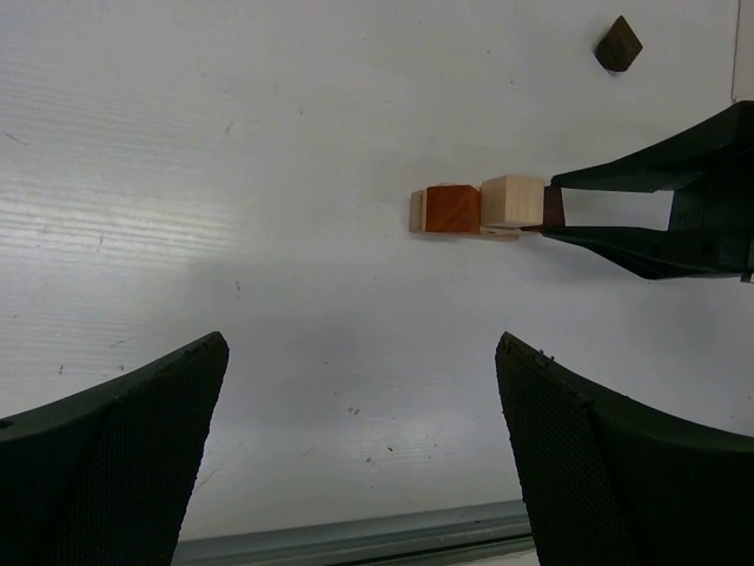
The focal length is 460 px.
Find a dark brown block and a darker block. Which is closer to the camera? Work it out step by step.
Dark brown block: pixel (616, 52), depth: about 39.1 cm
Darker block: pixel (454, 205), depth: about 29.4 cm
Comparison: 29.4 < 39.1
Closer: darker block
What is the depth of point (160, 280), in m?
0.288
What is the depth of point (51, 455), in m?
0.071
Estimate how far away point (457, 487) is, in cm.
37.1
